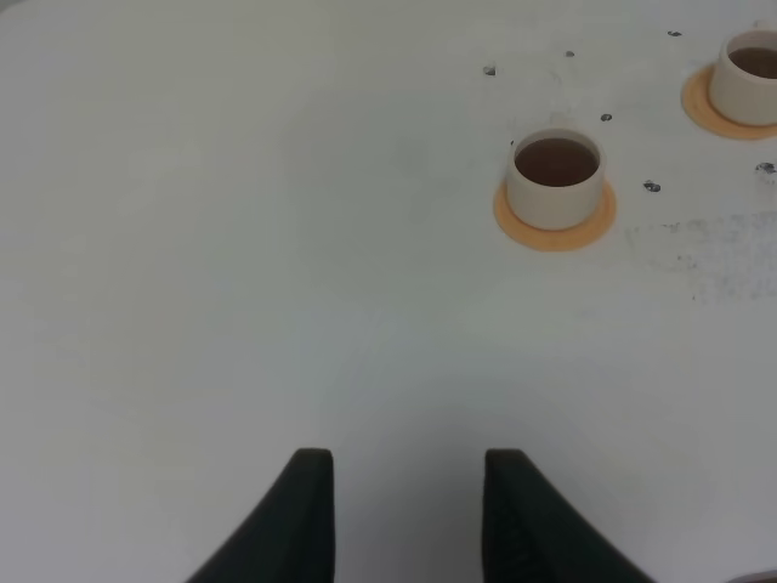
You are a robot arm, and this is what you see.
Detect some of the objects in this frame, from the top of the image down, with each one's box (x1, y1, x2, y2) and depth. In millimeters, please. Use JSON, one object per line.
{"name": "beige cup", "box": [709, 21, 777, 126], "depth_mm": 447}
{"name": "round orange coaster", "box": [682, 64, 777, 140], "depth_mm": 482}
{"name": "beige cup", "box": [506, 117, 606, 231], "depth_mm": 417}
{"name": "round orange coaster", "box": [494, 181, 617, 251], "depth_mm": 432}

